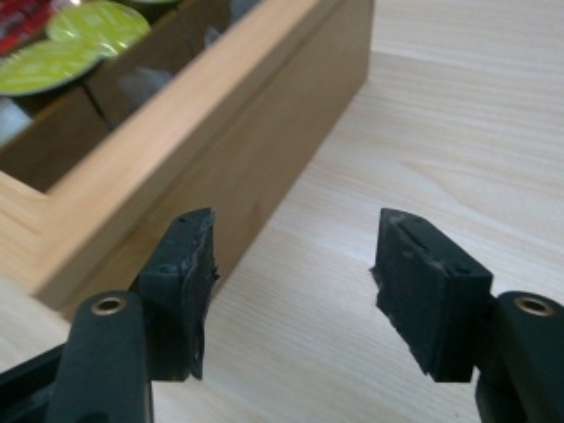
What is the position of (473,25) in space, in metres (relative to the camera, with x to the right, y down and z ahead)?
(0.146, -0.142, 0.299)

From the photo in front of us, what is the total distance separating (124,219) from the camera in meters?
0.110

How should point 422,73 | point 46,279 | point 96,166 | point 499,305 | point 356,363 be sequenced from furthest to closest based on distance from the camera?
point 422,73 → point 356,363 → point 96,166 → point 46,279 → point 499,305

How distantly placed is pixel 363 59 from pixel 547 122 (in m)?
0.113

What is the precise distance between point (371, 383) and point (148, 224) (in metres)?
0.105

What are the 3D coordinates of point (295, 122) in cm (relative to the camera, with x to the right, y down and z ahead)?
(0.6, -4.4, 19.0)

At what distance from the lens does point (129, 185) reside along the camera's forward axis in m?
0.109

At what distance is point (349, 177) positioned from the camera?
0.218 m

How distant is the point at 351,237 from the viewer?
19.4 cm

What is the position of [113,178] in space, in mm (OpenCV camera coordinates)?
(-50, -10, 112)

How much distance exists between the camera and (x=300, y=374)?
0.157m

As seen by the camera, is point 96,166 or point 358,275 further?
point 358,275

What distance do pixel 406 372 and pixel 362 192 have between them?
9.3 cm

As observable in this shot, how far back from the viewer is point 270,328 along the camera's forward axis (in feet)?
0.555

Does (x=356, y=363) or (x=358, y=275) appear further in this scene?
(x=358, y=275)

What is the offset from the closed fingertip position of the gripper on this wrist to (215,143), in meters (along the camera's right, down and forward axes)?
(-0.027, -0.031, 0.024)

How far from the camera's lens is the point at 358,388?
152mm

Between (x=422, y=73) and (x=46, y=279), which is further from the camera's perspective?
(x=422, y=73)

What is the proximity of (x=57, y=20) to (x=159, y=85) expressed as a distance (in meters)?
0.082

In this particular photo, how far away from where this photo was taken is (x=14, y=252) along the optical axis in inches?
3.87

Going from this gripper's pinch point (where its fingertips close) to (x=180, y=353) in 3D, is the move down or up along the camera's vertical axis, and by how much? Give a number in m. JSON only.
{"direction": "down", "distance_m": 0.020}

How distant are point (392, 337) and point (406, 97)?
16.1 cm

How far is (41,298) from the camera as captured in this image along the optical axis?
0.305ft

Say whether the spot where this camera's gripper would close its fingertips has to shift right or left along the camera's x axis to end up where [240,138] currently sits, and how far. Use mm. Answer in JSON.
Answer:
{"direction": "left", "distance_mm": 19}

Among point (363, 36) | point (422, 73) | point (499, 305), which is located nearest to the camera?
point (499, 305)

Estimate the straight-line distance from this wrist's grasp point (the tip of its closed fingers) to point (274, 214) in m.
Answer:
0.094

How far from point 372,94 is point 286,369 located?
0.610ft
